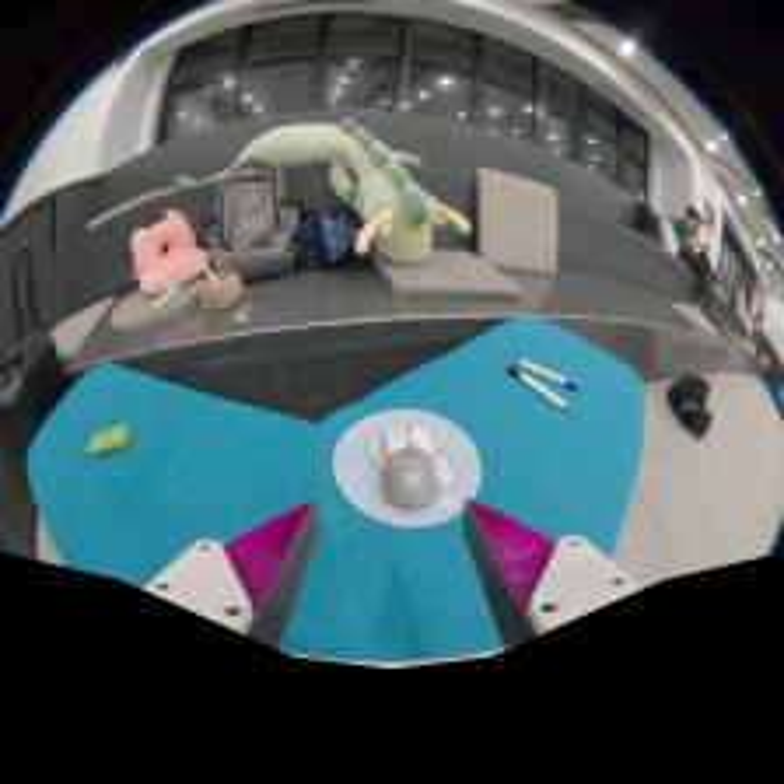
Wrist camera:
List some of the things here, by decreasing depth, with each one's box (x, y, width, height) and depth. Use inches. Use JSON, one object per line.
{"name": "beige seat cushion", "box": [476, 168, 84, 105], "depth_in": 44.7}
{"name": "beige seat cushion", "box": [371, 248, 151, 50], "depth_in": 38.9}
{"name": "dark blue patterned bag", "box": [290, 206, 70, 64], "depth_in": 37.2}
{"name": "gray backpack", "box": [203, 161, 95, 119], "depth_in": 32.8}
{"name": "green dragon plush toy", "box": [175, 119, 297, 147], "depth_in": 32.8}
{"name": "pink plush pillow", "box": [130, 210, 76, 84], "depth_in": 32.4}
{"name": "round light blue mat", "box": [332, 410, 151, 118], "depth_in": 15.1}
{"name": "gray mouse toy", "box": [382, 427, 59, 84], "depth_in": 13.4}

